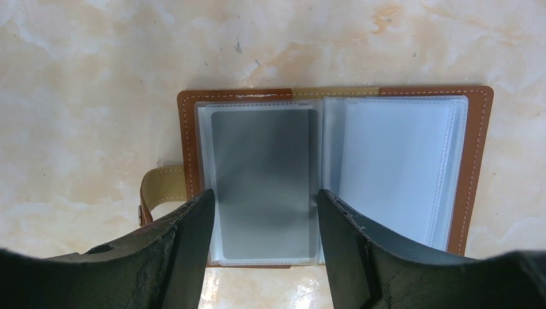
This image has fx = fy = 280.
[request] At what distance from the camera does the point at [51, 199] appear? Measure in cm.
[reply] It's 16.1 centimeters away.
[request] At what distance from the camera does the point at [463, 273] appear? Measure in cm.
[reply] It's 4.2 centimeters away.
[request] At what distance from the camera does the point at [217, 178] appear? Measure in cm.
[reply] It's 15.2 centimeters away.
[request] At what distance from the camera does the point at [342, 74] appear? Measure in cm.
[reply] It's 14.1 centimeters away.
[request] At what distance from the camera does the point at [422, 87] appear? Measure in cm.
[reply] It's 13.9 centimeters away.
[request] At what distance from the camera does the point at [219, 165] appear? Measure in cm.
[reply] It's 15.0 centimeters away.
